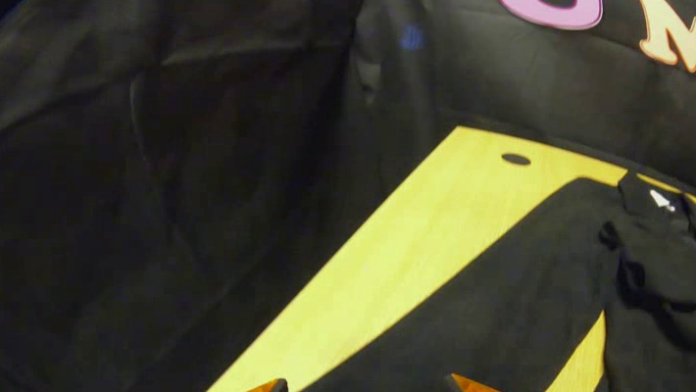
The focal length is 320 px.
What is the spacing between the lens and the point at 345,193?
2.672 ft

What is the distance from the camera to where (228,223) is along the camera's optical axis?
40.9 cm

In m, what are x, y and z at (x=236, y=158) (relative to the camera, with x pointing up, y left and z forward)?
(0.064, 0.155, 0.414)

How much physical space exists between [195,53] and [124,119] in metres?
0.130

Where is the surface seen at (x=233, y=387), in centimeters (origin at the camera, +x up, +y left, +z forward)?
(-13.2, 7.5, 15.0)

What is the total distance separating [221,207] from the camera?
15.56 inches

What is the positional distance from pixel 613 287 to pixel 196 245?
45.9 cm

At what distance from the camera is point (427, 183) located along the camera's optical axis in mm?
378

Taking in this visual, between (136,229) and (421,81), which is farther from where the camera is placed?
(421,81)

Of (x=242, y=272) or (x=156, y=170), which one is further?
(x=242, y=272)

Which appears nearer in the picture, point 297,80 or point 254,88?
point 254,88

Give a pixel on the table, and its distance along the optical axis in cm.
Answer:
(423, 236), 28.0 cm

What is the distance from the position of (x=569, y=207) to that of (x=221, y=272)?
46.0 centimetres

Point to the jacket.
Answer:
(678, 306)

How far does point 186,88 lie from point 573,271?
46.2cm

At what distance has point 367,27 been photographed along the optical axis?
743mm

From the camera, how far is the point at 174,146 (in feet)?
1.049

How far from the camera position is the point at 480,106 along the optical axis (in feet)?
2.430

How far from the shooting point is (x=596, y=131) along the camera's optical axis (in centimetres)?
57.7
